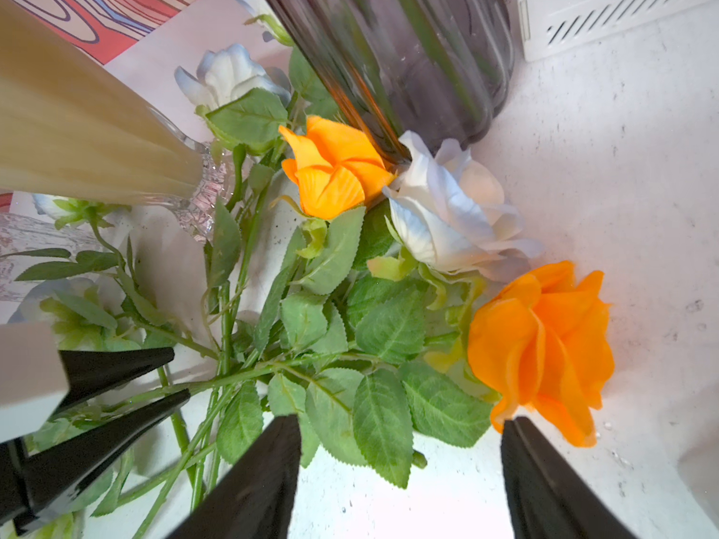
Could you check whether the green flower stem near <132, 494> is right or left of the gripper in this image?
left

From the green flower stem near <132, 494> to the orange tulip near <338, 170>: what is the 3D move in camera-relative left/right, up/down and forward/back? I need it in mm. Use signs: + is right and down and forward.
(+197, -225, -117)

